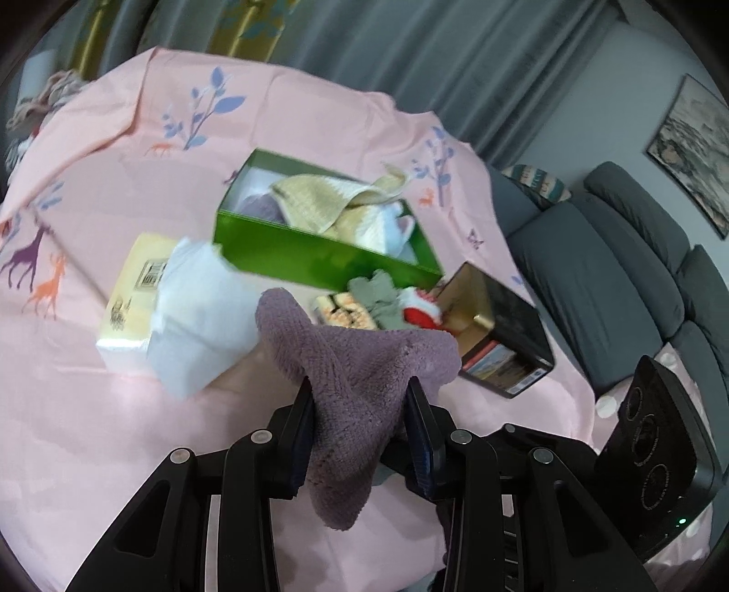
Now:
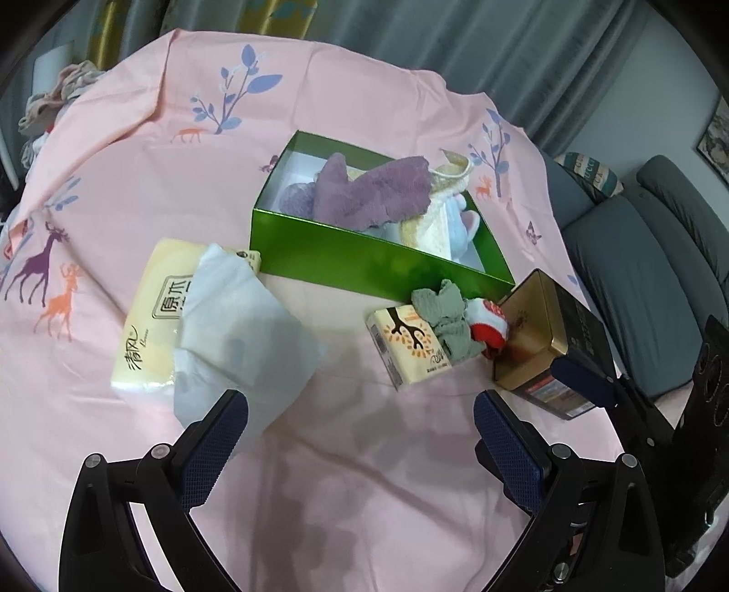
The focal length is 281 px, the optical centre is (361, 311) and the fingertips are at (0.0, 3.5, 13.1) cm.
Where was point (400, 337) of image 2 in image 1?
[338, 317]
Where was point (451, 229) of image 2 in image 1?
[387, 231]
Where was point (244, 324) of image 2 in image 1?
[208, 296]
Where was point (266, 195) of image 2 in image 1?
[227, 202]
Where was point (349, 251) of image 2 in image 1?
[296, 248]
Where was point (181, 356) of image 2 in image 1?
[157, 318]
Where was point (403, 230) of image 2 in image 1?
[344, 231]
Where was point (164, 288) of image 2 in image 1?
[145, 268]
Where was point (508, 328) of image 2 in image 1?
[441, 313]
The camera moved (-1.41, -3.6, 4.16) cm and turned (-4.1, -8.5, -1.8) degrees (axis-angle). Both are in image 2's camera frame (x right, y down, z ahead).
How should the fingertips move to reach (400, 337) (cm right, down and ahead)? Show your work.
Same point in image 1: (338, 317)
Lens distortion: small
With the camera's turn undone = (338, 317) rotated by (4.1, 8.5, 1.8) degrees = (380, 297)
Disparity in y = 297 - 337 = -40 px
Pixels from centre = 297 - 311 = -14 px
Depth = (focal length · move down - pixels from centre · move ahead) / disparity = (281 · (-3.6) - (-14) · 4.16) / (-40) = (-1011.6 - (-58.24)) / (-40) = -953.36 / (-40) = 23.8 cm
Right of the camera = (x - centre x) · depth / focal length = (400 - 361) · 23.8 / 281 = 3.3 cm
Down from the camera = (y - centre y) · depth / focal length = (337 - 311) · 23.8 / 281 = 2.2 cm
From the fingertips = (right, down, depth) - fingertips = (3.3, 2.2, 23.8) - (0.0, 3.5, 13.1) = (3.3, -1.3, 10.7) cm
If I closed now, would that point be between the fingertips? no
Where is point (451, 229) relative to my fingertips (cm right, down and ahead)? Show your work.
Same point in image 1: (387, 231)
Lens distortion: too large to triangulate
Estimated depth ≈ 30.8 cm
Right of the camera ≈ 10.5 cm
Down from the camera ≈ -9.6 cm
From the fingertips = (right, down, depth) - fingertips = (10.5, -9.6, 30.8) - (0.0, 3.5, 13.1) = (10.5, -13.1, 17.7) cm
If I closed now, would that point be between the fingertips? no
